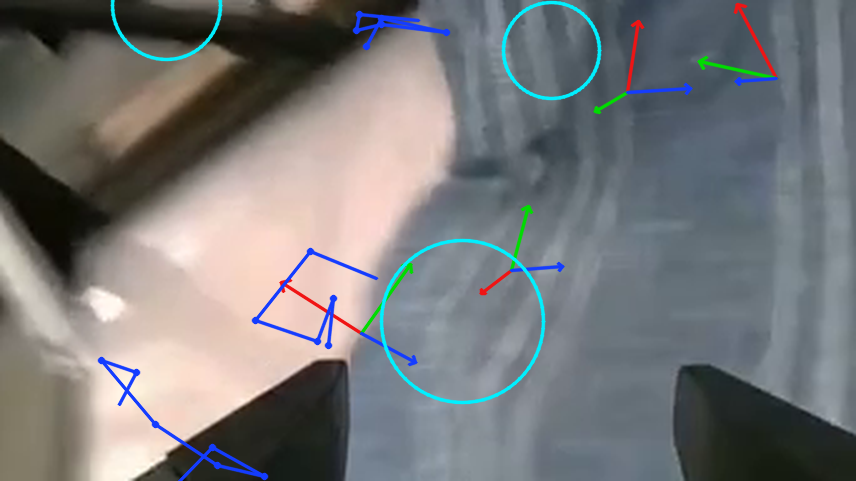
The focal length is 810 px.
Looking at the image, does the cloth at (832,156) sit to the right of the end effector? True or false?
True

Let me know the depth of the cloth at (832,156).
Approx. 29.4 cm

